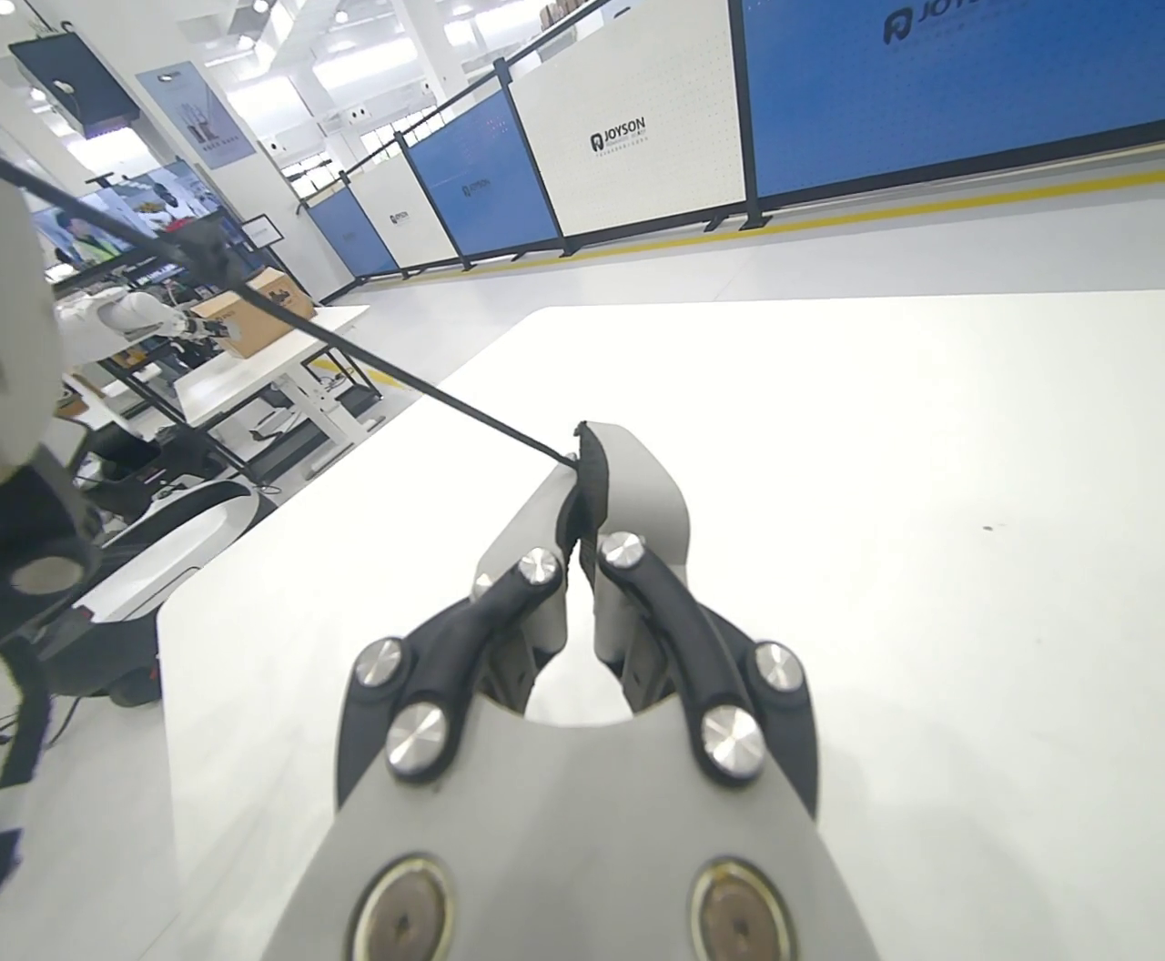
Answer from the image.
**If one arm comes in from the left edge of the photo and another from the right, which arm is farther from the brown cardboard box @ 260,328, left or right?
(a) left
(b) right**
b

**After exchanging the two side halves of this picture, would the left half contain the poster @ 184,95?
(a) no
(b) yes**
a

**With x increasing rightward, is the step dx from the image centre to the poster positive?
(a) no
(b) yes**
a

